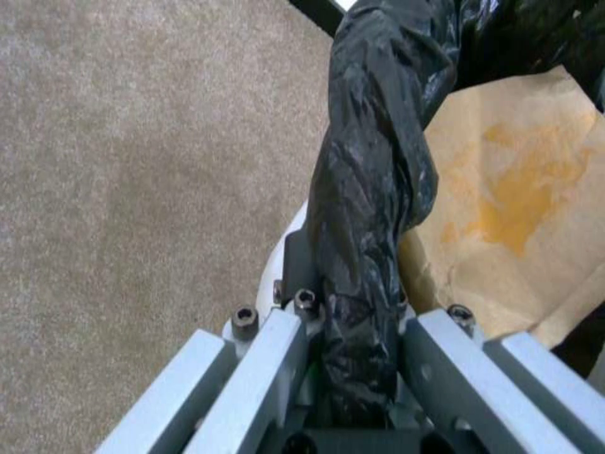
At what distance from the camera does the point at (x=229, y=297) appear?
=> roughly 406 millimeters
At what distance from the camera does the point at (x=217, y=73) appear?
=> roughly 455 millimeters
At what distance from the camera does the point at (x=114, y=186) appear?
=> roughly 354 millimeters
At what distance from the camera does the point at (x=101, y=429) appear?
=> roughly 308 millimeters
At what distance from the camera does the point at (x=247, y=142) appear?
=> roughly 463 millimeters
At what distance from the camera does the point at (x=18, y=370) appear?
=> roughly 284 millimeters
